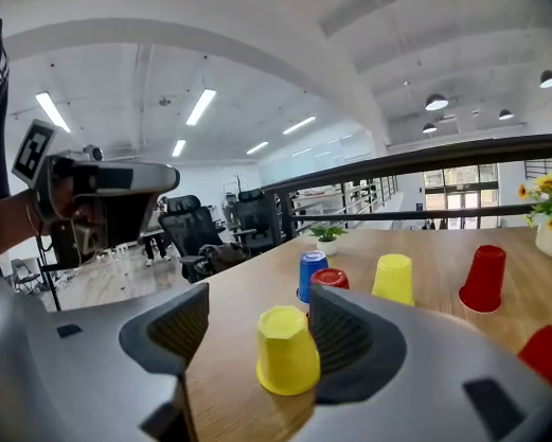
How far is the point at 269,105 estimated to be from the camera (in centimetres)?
392.1

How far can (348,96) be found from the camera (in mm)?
2172

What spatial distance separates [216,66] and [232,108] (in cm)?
156.5

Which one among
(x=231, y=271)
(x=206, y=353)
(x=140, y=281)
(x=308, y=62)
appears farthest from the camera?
(x=140, y=281)

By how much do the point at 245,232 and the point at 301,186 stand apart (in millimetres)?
682

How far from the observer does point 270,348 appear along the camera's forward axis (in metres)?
0.123

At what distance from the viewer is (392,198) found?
4.672m

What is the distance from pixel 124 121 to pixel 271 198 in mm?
4372

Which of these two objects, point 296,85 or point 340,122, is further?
point 340,122

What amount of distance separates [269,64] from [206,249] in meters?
1.707

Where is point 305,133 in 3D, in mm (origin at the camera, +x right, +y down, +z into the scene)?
(1152, -3228, 5410)

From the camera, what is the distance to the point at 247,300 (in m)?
0.303

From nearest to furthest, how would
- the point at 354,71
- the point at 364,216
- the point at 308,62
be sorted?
the point at 364,216
the point at 308,62
the point at 354,71

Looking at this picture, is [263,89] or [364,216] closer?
[364,216]

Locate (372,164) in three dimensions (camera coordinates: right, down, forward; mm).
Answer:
(399, -222, 589)

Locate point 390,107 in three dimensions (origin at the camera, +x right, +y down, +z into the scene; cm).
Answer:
(397.5, -369.9, 410.5)

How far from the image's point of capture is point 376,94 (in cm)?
352.5

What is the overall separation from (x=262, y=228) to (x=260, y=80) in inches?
131.50

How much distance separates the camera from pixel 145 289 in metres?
1.764

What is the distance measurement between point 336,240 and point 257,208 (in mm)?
1787

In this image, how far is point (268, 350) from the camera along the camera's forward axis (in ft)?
0.407

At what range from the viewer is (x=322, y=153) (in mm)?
5157

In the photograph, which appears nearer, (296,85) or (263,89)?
(296,85)
